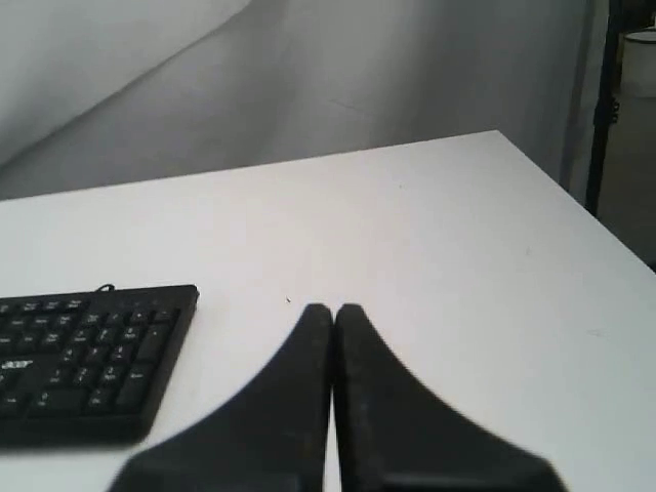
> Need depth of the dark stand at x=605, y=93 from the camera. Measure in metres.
Along the camera's viewing axis, the dark stand at x=605, y=93 is 0.863 meters out.
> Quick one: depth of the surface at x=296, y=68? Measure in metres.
From the viewpoint of this photo, the surface at x=296, y=68 is 0.871 meters away.
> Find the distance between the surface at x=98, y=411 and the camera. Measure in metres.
The distance between the lens and the surface at x=98, y=411 is 0.318 meters.
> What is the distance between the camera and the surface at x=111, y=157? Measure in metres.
The distance from the camera to the surface at x=111, y=157 is 0.895 meters.
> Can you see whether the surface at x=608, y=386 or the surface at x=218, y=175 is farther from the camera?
Of the surface at x=608, y=386 and the surface at x=218, y=175, the one farther from the camera is the surface at x=218, y=175.
